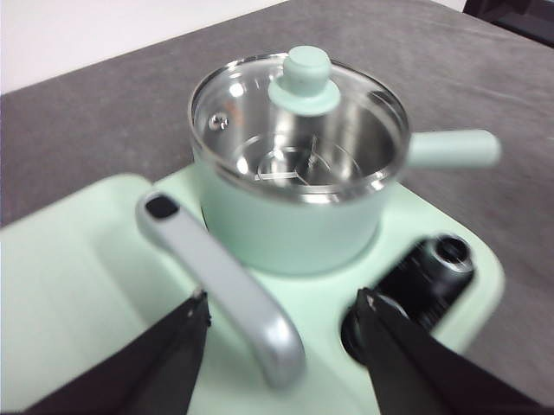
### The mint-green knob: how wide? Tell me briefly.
Probably around 4.2 cm.

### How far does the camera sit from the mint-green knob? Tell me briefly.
Roughly 25.6 cm.

